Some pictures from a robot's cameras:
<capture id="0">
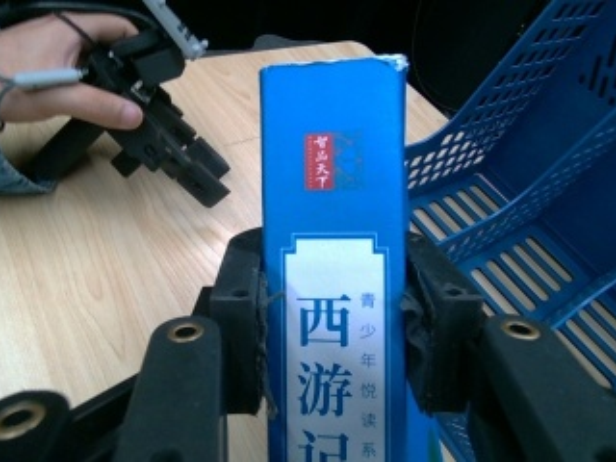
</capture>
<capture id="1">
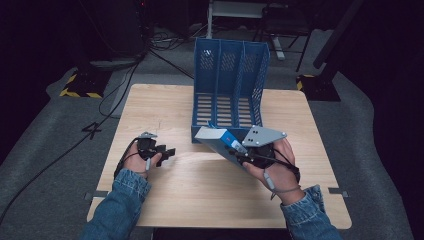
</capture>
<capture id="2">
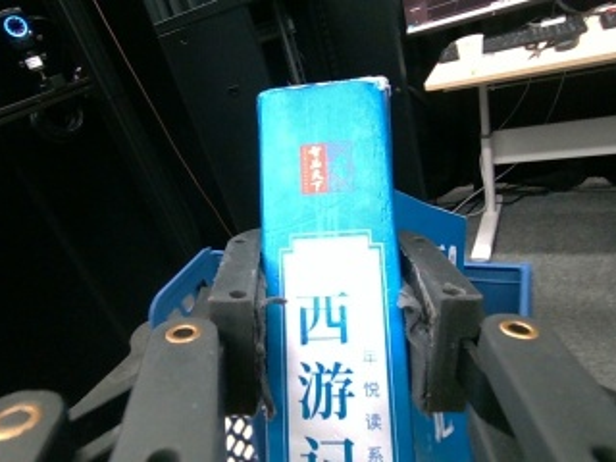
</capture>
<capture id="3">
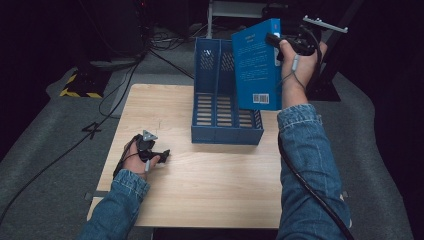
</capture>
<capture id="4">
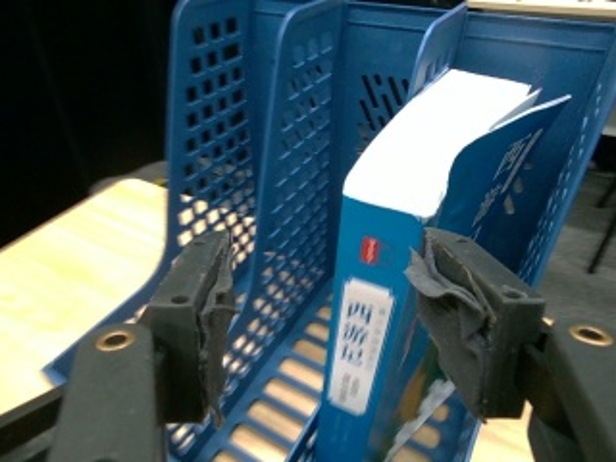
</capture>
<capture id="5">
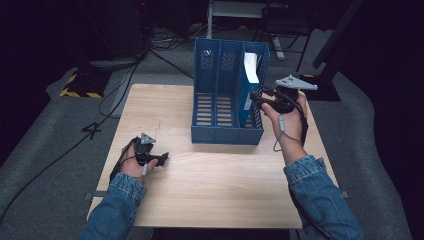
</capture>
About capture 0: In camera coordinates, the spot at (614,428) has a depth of 4.9 centimeters.
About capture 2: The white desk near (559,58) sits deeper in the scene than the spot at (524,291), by 91.6 centimeters.
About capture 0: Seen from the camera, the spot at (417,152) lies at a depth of 35.2 centimeters.
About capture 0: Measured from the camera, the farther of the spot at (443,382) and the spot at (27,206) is the spot at (27,206).
